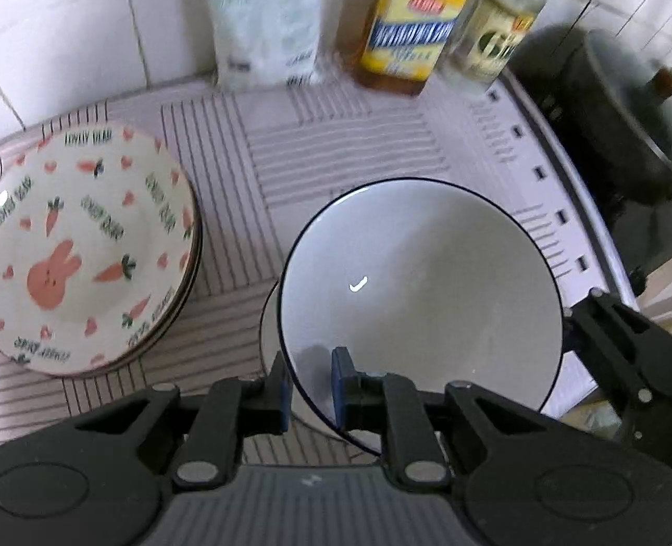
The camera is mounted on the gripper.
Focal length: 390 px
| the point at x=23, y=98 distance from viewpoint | 25.9 cm |
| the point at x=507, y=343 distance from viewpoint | 15.9 cm |
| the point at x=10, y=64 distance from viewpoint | 21.7 cm |
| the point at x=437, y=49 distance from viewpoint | 31.7 cm |
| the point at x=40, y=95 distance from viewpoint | 26.9 cm |
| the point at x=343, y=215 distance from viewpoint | 16.0 cm |
